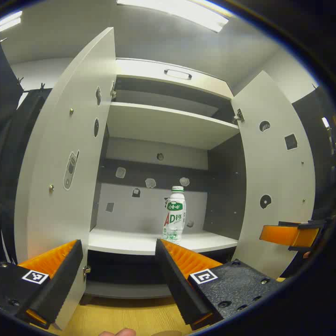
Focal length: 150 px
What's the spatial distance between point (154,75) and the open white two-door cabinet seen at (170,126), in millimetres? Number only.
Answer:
244
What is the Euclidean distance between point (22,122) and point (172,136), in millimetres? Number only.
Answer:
883
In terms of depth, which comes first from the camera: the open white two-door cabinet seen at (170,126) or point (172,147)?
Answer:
open white two-door cabinet seen at (170,126)
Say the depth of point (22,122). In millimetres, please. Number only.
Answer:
533
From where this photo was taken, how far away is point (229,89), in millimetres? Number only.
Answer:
594
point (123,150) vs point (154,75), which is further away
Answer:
point (123,150)
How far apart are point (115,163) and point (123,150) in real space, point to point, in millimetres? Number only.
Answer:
81
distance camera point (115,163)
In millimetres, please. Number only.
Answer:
610
